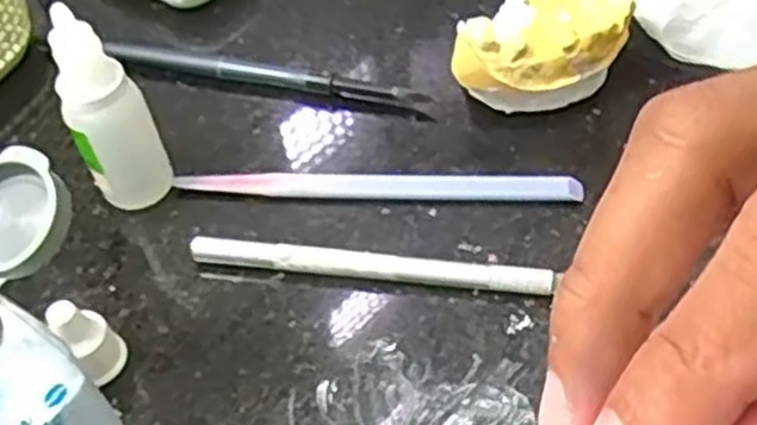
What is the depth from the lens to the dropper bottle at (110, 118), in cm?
27.5
